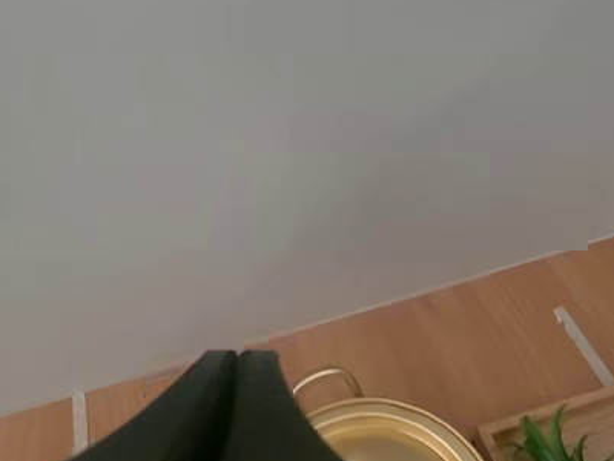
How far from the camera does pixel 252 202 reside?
43.0 centimetres

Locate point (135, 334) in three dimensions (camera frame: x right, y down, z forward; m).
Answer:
(-0.146, 0.089, 0.511)

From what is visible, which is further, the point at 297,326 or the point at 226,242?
the point at 297,326

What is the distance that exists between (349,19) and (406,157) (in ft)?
0.427

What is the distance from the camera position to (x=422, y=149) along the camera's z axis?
43.8 centimetres

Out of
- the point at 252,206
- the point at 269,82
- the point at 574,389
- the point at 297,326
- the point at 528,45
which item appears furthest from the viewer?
the point at 297,326

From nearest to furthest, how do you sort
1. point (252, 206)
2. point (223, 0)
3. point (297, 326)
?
point (223, 0)
point (252, 206)
point (297, 326)

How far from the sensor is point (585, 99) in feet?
1.462

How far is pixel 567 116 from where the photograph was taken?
45.3 centimetres

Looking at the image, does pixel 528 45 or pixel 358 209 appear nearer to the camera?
pixel 528 45

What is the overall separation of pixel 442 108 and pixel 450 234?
150mm

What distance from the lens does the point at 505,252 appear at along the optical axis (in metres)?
0.577

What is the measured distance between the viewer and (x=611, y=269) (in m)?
0.586

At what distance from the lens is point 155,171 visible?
15.14 inches

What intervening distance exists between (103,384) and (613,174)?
0.503 meters

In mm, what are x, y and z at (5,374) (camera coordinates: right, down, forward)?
(-255, 122, 502)

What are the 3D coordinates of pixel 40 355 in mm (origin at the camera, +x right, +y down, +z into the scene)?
(-223, 105, 498)

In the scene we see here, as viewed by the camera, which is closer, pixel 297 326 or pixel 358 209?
pixel 358 209

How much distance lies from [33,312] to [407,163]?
0.306m

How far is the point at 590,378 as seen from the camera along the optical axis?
0.514m

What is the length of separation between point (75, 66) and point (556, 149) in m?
0.365

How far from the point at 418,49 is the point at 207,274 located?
0.235 meters

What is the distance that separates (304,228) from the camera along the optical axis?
1.539 ft
